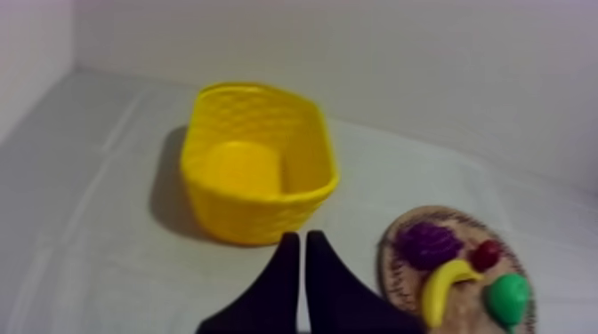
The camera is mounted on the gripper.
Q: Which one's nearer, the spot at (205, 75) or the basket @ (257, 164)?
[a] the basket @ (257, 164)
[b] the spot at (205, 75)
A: a
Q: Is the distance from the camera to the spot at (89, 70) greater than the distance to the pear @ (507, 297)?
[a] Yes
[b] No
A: a
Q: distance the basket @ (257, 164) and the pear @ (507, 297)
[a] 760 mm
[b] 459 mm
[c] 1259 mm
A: b
